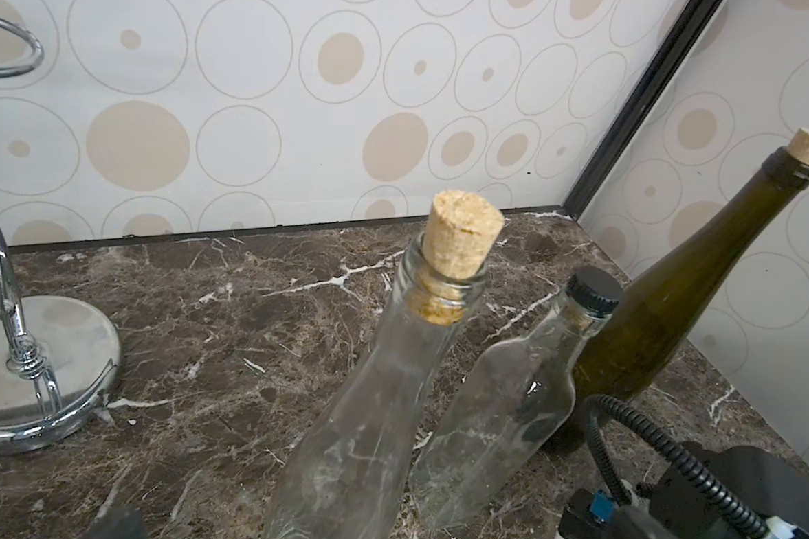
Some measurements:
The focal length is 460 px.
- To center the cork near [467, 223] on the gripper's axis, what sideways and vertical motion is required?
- 28 mm to the right, 39 mm up.
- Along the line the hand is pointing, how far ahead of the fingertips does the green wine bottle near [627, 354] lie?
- About 265 mm.
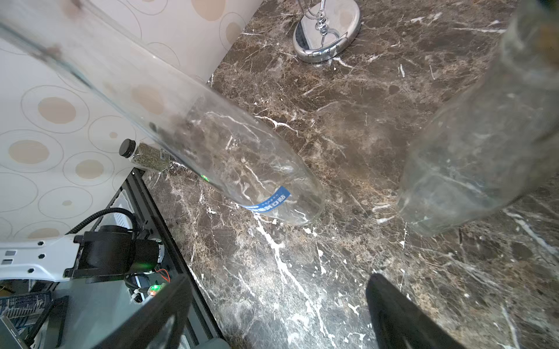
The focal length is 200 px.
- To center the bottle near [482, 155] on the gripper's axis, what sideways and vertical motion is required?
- 92 mm to the right, 55 mm up.
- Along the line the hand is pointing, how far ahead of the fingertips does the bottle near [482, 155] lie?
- About 21 mm.
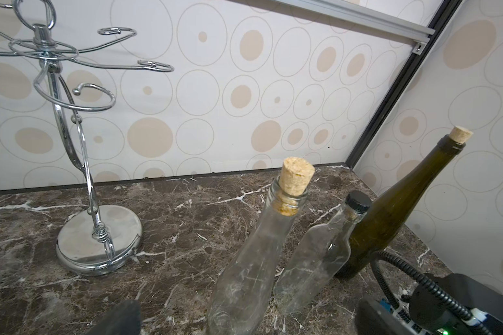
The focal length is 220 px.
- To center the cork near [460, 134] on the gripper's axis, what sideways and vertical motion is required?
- 291 mm to the right, 15 mm up.
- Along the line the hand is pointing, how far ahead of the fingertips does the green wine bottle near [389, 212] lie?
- About 259 mm.
